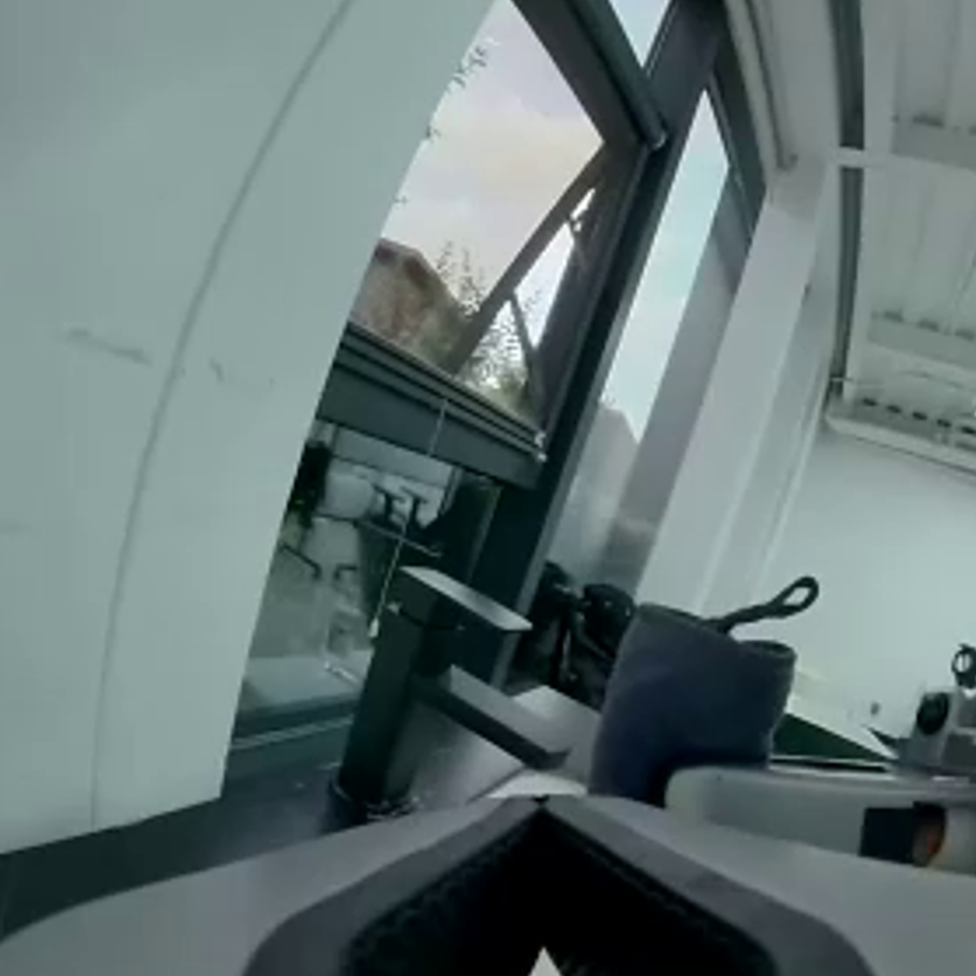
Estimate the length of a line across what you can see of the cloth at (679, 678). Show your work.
Actual span: about 5.7 cm
Edges: (616, 661), (785, 708)
Span in the image = sqrt((785 - 616)^2 + (708 - 661)^2) = 175 px
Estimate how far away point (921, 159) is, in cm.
151.4
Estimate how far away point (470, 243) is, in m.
0.831
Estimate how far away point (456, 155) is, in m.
0.735
